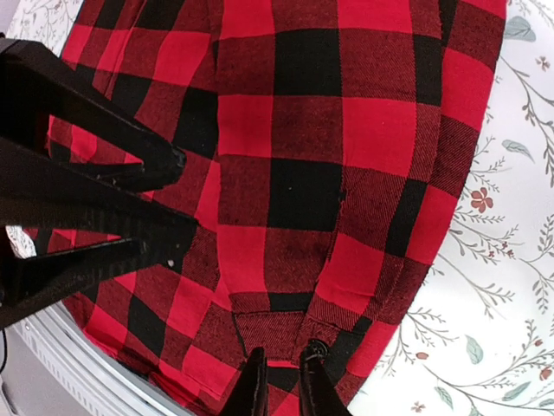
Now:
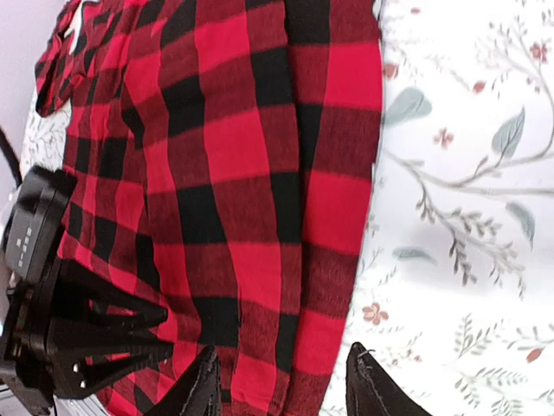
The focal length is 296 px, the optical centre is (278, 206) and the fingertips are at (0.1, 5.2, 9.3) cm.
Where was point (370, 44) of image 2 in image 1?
out of view
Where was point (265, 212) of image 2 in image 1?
[404, 68]
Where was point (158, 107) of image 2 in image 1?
out of view
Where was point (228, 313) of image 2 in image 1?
[323, 182]
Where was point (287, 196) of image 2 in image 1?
[430, 59]
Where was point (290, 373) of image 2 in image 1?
[404, 258]
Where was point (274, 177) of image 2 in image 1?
[417, 38]
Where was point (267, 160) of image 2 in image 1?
[410, 23]
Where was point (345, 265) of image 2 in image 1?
[470, 141]
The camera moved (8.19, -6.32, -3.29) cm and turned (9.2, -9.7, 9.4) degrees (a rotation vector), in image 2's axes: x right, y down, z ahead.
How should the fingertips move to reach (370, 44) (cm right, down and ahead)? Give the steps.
In image 1: out of view, so can't triangulate
Depth ~ 14.0 cm
Right of the camera ~ 5.0 cm
Down from the camera ~ -8.9 cm
From the fingertips = (right, down, depth) - fingertips = (5.0, -8.9, 14.0) - (0.1, 5.2, 9.3) = (4.9, -14.1, 4.7) cm
Is that point where the fingertips would close? no
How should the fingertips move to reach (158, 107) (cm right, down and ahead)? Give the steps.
In image 1: out of view, so can't triangulate
Depth ~ 20.2 cm
Right of the camera ~ -9.0 cm
Down from the camera ~ -7.5 cm
From the fingertips = (right, down, depth) - fingertips = (-9.0, -7.5, 20.2) - (0.1, 5.2, 9.3) = (-9.1, -12.7, 10.9) cm
Is that point where the fingertips would close? no
